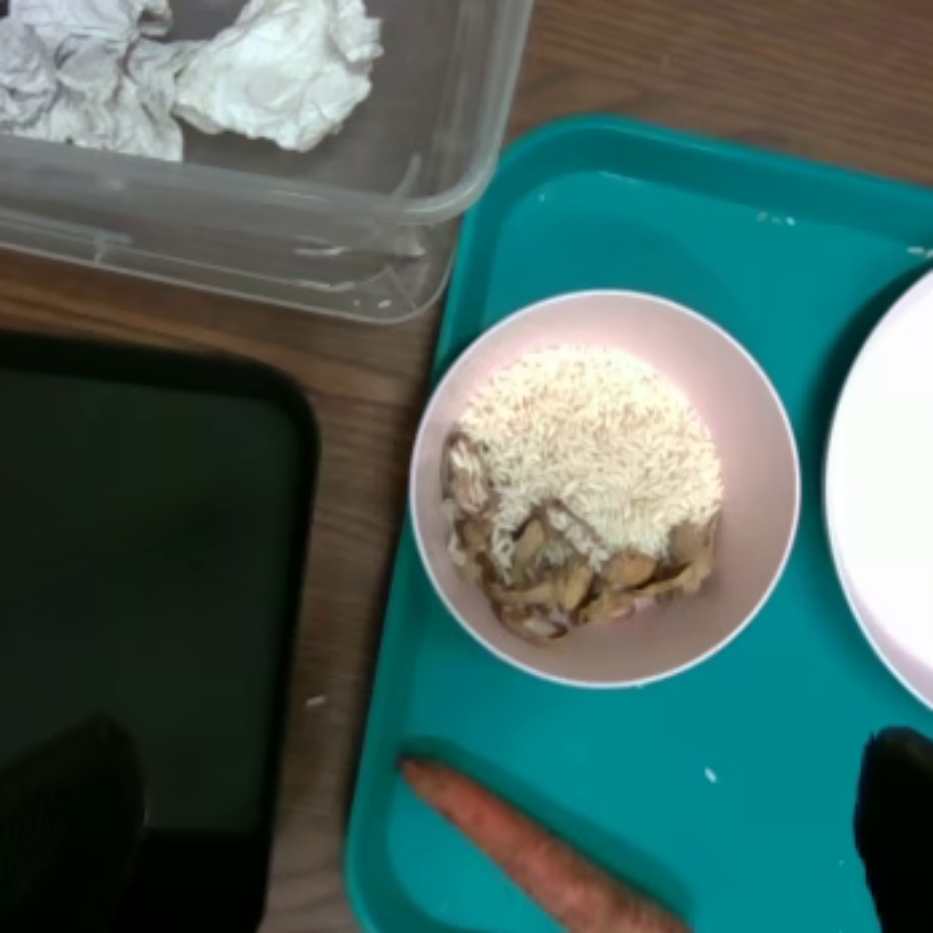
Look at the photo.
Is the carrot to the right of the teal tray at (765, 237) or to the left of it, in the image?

left

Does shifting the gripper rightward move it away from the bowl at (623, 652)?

No.

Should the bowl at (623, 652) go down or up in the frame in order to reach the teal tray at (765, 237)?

up

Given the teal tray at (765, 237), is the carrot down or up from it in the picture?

down

